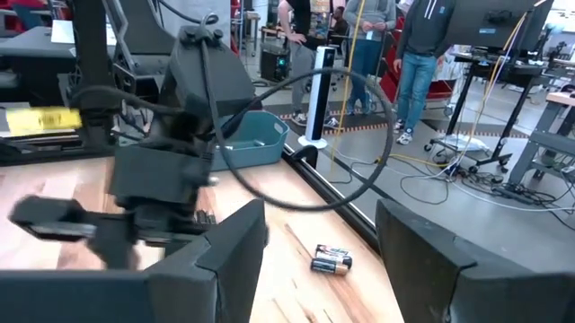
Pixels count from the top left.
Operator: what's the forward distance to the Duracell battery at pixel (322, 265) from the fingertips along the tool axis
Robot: ~21.9 cm
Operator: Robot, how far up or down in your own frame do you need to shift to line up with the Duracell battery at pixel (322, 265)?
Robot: 20.8 cm down
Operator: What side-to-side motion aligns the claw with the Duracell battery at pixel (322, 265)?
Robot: 2.9 cm to the right
